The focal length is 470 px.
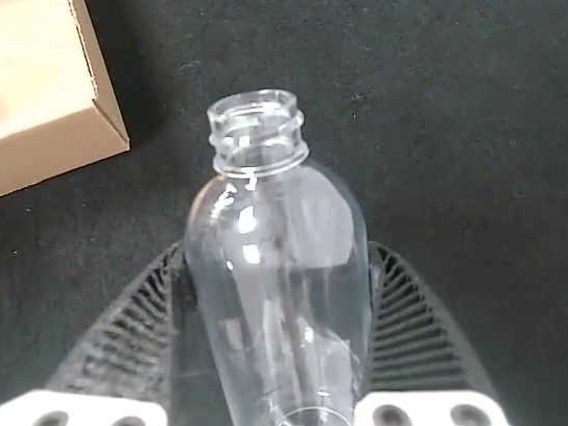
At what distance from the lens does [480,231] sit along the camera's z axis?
0.234m

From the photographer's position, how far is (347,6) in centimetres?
26.8

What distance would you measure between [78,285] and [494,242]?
20.6cm

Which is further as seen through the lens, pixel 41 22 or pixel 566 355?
pixel 41 22

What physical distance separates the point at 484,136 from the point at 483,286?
0.255ft

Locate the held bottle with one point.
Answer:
(276,220)

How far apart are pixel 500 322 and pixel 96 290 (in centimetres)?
19.5

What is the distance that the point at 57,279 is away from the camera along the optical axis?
23.8cm

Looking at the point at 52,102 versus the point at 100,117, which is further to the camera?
the point at 52,102

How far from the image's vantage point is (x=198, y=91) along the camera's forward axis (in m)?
0.259

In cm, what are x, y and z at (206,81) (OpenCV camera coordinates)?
(-4.3, -7.3, 26.1)

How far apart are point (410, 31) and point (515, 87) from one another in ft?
0.209

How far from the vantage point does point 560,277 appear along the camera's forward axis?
0.744 ft

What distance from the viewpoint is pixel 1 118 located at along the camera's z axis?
0.266 metres

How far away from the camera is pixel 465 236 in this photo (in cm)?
23.3

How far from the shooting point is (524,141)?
24.3cm

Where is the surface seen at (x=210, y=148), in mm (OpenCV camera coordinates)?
(-39, -34, 251)
